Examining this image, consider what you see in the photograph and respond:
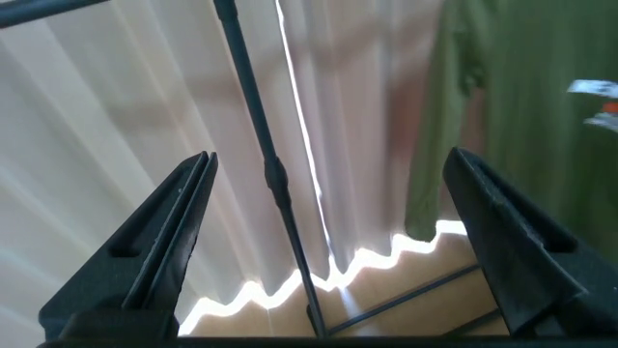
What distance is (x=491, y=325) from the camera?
1.003 m
